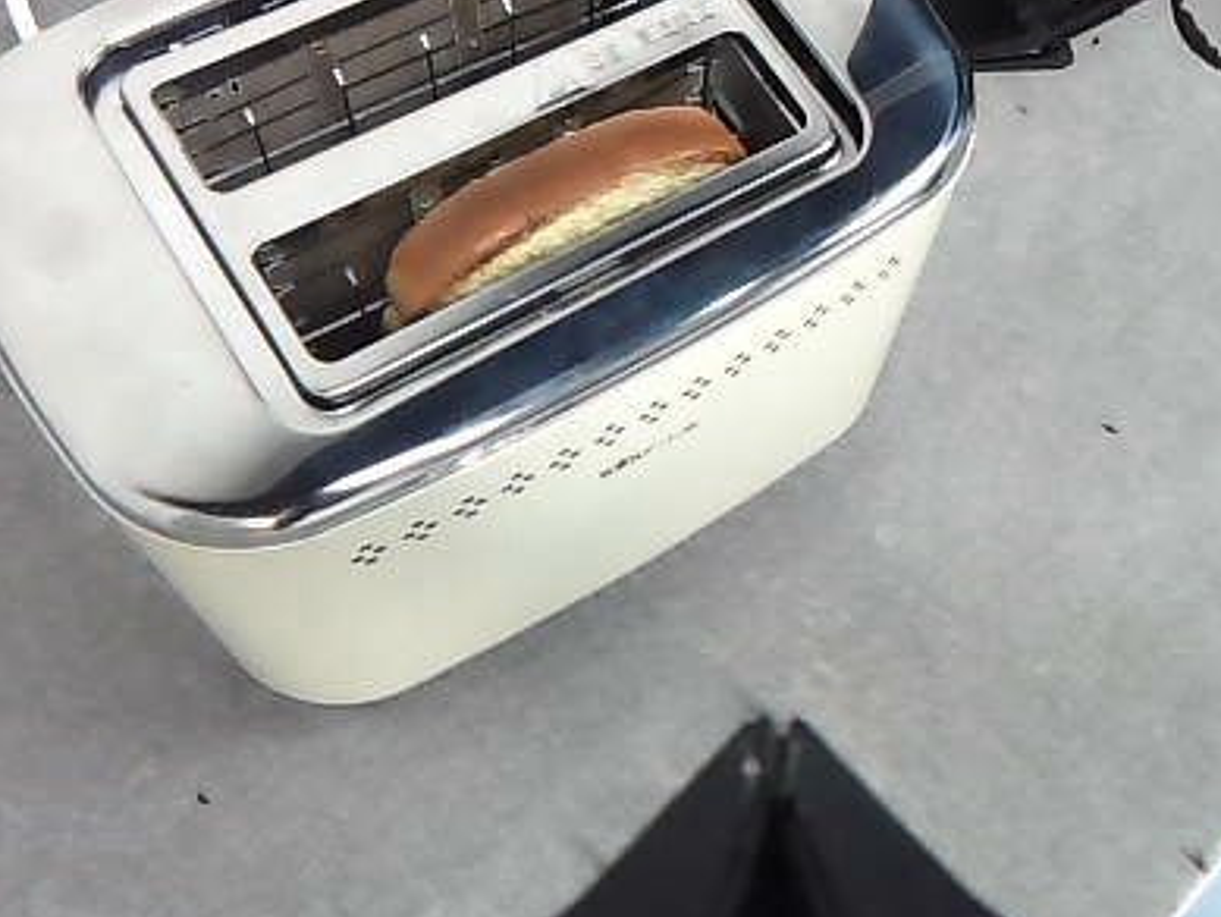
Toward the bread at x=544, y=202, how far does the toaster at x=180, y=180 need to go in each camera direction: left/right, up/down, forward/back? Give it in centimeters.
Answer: Right by 9 centimeters, down by 1 centimeter and back by 0 centimeters
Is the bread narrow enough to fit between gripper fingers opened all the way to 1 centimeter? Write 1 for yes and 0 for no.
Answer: 0
